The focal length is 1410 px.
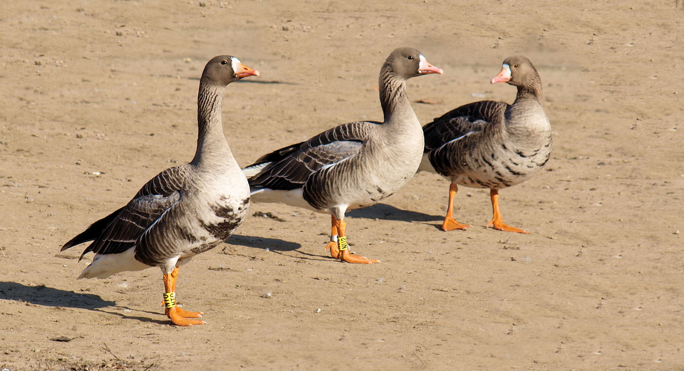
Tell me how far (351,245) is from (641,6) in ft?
84.0

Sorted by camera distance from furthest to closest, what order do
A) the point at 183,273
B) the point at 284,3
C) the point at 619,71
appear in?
the point at 284,3
the point at 619,71
the point at 183,273

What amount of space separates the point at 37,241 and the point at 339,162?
12.2ft

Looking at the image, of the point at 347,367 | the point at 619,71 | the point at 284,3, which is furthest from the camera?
the point at 284,3

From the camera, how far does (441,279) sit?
16078 mm

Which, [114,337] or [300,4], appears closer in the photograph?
[114,337]

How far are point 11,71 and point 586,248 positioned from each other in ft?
60.7

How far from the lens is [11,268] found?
15.1 m

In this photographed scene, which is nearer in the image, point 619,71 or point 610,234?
point 610,234

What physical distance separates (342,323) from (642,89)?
22.2m

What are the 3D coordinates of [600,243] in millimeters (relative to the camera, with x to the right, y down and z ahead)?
(3473, 771, 18937)

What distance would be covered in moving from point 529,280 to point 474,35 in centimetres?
2419

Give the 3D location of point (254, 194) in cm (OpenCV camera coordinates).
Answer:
(-114, 12, 1847)

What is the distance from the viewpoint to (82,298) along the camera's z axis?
46.1ft

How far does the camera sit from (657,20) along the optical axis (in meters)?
40.7

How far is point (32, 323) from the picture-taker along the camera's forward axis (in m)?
12.3

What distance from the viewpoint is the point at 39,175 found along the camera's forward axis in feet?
72.2

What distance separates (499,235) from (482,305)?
17.2 ft

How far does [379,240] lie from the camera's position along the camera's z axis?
19359 mm

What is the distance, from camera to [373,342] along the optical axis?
12227 mm

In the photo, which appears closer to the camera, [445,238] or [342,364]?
[342,364]

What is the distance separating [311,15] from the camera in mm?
42875

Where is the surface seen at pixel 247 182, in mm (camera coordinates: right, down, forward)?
(-842, -26, 12555)
